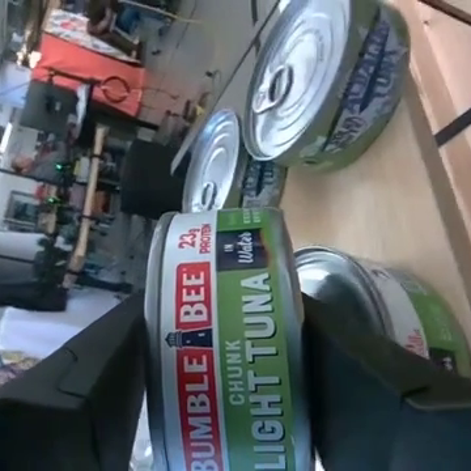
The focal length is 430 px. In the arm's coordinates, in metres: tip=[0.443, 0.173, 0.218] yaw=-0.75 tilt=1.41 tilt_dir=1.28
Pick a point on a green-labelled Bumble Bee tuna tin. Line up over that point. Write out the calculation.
Green-labelled Bumble Bee tuna tin: at (223, 353)
Spot straight below the gripper: (455, 357)
Gap right in the image ~ 0.016 m (measured in the arm's xy plane; from this camera angle, the point appears left of the landing spot)
Gap up in the image ~ -0.020 m
Image right, in the arm's axes = (cos(yaw), sin(yaw)) = (cos(-0.75), sin(-0.75)) = (0.732, -0.682)
Image up, in the arm's axes = (-sin(yaw), cos(yaw)) = (0.682, 0.732)
Move = gap right * image right + gap up * image up = 0.016 * (0.732, -0.682) + (-0.020) * (0.682, 0.732) = (-0.002, -0.026) m
Goal = tip + move = (0.443, 0.173) + (-0.002, -0.026) = (0.441, 0.147) m
Distance to move = sqrt((-0.002)**2 + (-0.026)**2) = 0.026 m
Lined up before moving (within 0.02 m)? 0.026 >= 0.02, so no
